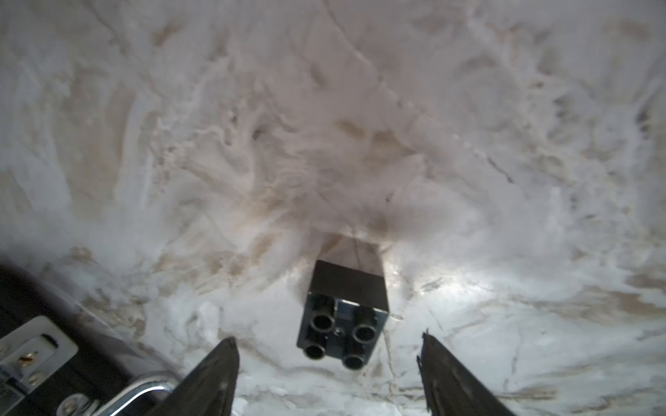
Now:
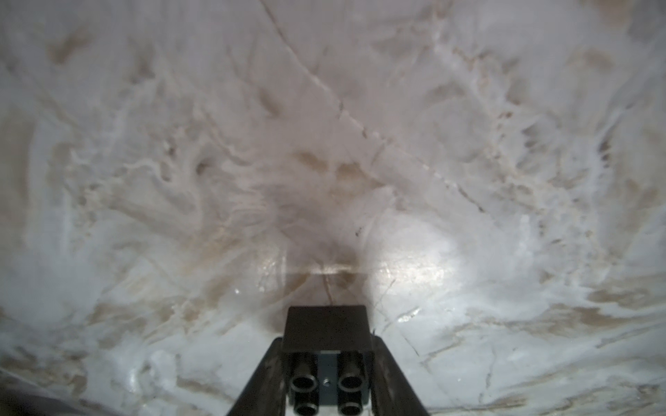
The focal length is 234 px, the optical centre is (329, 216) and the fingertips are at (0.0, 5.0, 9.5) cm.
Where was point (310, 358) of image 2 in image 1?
[331, 304]
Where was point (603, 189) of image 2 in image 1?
[641, 162]
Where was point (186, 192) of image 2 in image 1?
[243, 156]
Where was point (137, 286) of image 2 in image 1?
[195, 240]
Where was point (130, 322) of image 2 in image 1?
[186, 272]
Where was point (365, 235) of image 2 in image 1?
[395, 201]
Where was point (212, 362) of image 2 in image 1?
[250, 318]
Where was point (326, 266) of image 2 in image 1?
[358, 230]
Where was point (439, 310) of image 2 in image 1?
[464, 282]
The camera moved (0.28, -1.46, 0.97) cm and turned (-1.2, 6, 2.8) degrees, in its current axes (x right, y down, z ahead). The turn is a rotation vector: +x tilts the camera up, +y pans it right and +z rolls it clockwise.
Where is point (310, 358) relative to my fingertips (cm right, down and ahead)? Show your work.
Match in image 1: (331, 304)
Lens distortion: small
Without the rotation = (331, 304) rotated by (1.2, -6, -2.8) degrees = (311, 299)
Parallax in y = 299 - 358 = -59 px
Pixels from centre = 299 - 216 = 83 px
Depth = (focal length · move down - pixels from centre · move ahead) / parallax = (234 · (-1.46) - 83 · 0.97) / (-59) = (-341.64 - 80.51) / (-59) = -422.15 / (-59) = 7.2 cm
Right of the camera ≈ -0.6 cm
Down from the camera ≈ 4.1 cm
From the fingertips = (right, down, depth) - fingertips = (-0.6, 4.1, 7.2) - (0.0, 5.0, 9.5) = (-0.6, -0.9, -2.3) cm
If I closed now, would that point be between the fingertips? no
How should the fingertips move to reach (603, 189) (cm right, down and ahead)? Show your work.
Match in image 1: (641, 162)
Lens distortion: small
Without the rotation = (641, 162) rotated by (1.2, -6, -2.8) degrees = (580, 151)
Parallax in y = 151 - 189 = -38 px
Pixels from centre = 151 - 216 = -65 px
Depth = (focal length · move down - pixels from centre · move ahead) / parallax = (234 · (-1.46) - (-65) · 0.97) / (-38) = (-341.64 - (-63.05)) / (-38) = -278.59 / (-38) = 7.3 cm
Right of the camera = (x - centre x) · depth / focal length = (603 - 329) · 7.3 / 234 = 8.5 cm
Down from the camera = (y - centre y) · depth / focal length = (189 - 216) · 7.3 / 234 = -0.8 cm
From the fingertips = (right, down, depth) - fingertips = (8.5, -0.8, 7.3) - (0.0, 5.0, 9.5) = (8.5, -5.8, -2.2) cm
If I closed now, would that point be between the fingertips? no
